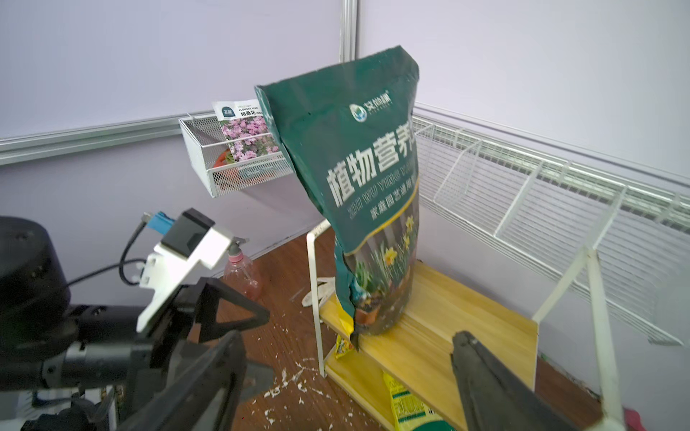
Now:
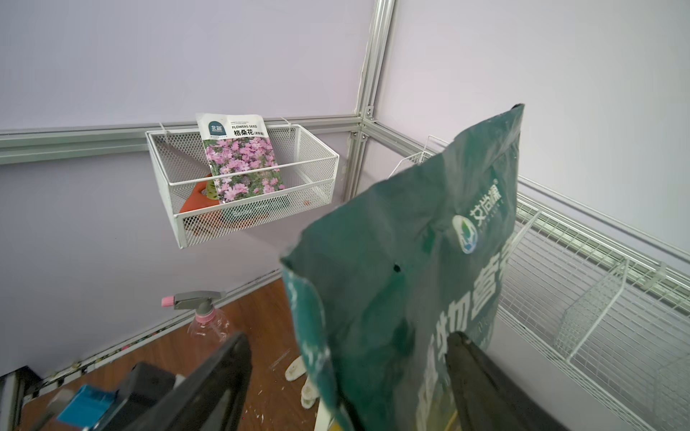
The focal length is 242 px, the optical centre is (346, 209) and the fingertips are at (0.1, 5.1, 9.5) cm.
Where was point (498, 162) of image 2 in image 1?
[391, 82]
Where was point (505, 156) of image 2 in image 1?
[398, 79]
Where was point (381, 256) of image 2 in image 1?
[300, 106]
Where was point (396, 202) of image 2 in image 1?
[306, 84]
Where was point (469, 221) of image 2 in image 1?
[362, 108]
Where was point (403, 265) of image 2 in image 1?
[313, 113]
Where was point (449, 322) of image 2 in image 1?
[359, 163]
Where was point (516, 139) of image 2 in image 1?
[411, 71]
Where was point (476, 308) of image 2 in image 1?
[382, 165]
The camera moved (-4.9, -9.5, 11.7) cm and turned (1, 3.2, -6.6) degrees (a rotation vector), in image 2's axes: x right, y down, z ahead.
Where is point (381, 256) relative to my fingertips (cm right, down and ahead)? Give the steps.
Match in image 1: (300, 106)
Lens distortion: small, but non-square pixels can throw off triangulation
Depth ≈ 7.8 cm
Right of the camera = (x − centre x) × depth ÷ focal length = (381 − 346) × 7.8 ÷ 242 = 1.1 cm
Down from the camera = (y − centre y) × depth ÷ focal length = (256 − 209) × 7.8 ÷ 242 = 1.5 cm
From the fingertips = (right, down, depth) − fingertips = (1.1, 1.5, 7.8) − (0.1, 5.1, 9.5) = (1.0, -3.6, -1.7) cm
Between the fingers? no
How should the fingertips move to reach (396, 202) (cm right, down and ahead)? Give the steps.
Match in image 1: (306, 84)
Lens distortion: small, but non-square pixels can throw off triangulation
Depth ≈ 8.6 cm
Right of the camera = (x − centre x) × depth ÷ focal length = (396 − 346) × 8.6 ÷ 242 = 1.8 cm
Down from the camera = (y − centre y) × depth ÷ focal length = (202 − 209) × 8.6 ÷ 242 = -0.2 cm
From the fingertips = (right, down, depth) − fingertips = (1.8, -0.2, 8.6) − (0.1, 5.1, 9.5) = (1.7, -5.3, -0.9) cm
Between the fingers? no
